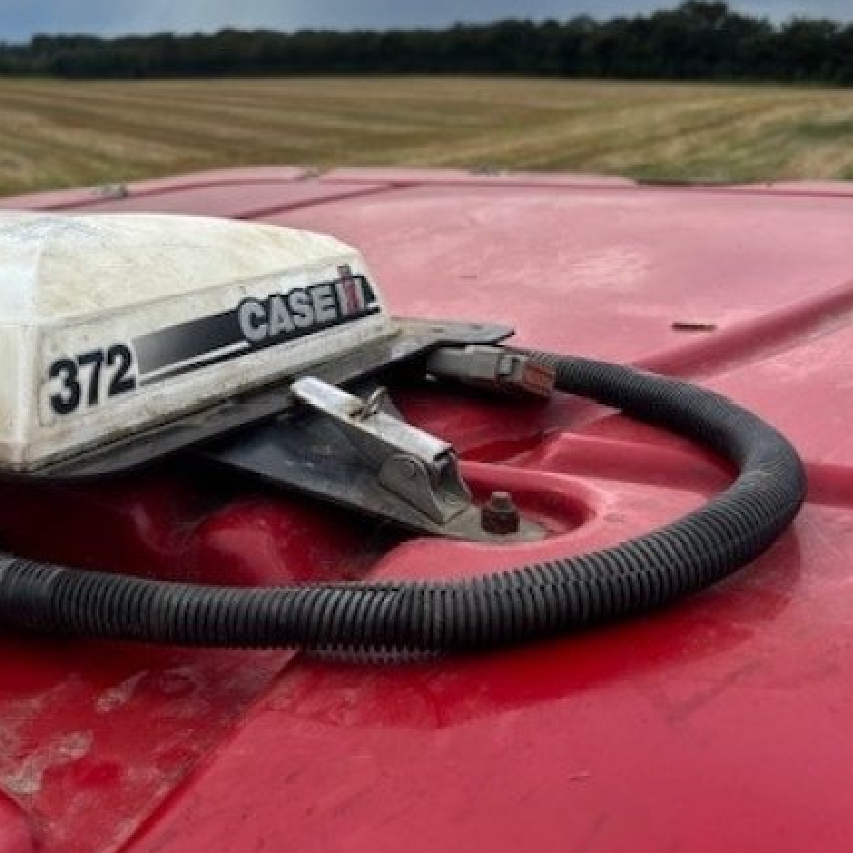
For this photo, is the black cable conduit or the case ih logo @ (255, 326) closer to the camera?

black cable conduit

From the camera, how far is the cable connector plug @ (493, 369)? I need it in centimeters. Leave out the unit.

116.2

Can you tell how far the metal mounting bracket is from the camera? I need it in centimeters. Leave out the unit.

101.1

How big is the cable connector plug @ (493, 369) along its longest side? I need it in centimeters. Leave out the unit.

7.4

